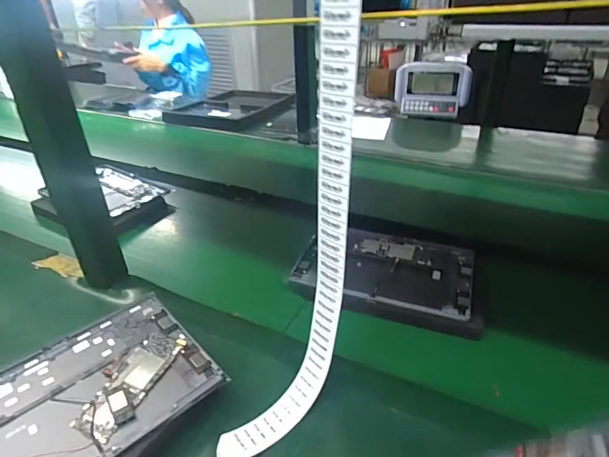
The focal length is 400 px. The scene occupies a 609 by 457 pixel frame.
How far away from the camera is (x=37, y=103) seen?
18.70 inches

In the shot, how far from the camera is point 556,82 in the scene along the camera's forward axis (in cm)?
241.2

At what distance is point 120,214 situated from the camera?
0.772m

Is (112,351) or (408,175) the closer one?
(112,351)

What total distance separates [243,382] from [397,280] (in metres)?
0.270

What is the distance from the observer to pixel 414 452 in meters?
0.382

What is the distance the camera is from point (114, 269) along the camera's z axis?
0.604 meters

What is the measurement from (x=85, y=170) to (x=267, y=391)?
1.215ft

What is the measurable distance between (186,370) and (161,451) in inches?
3.08

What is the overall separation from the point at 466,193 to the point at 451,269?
1.869 feet

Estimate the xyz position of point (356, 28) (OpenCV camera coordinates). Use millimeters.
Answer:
(37, -141, 284)

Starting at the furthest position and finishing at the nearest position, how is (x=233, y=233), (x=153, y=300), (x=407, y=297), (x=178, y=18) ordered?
1. (x=178, y=18)
2. (x=233, y=233)
3. (x=407, y=297)
4. (x=153, y=300)

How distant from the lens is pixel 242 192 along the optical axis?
879 millimetres

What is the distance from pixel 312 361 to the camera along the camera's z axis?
0.446 meters

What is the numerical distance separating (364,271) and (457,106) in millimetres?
1045

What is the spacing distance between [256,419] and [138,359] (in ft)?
0.476

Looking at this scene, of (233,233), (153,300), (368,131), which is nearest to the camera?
(153,300)

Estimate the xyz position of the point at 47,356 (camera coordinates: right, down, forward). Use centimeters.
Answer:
(-28.4, 14.1, 44.6)

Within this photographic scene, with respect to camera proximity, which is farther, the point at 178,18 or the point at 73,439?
the point at 178,18

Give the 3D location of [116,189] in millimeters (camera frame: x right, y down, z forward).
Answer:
(-408, -86, 876)

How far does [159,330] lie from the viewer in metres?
0.478

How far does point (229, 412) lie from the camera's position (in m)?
0.441
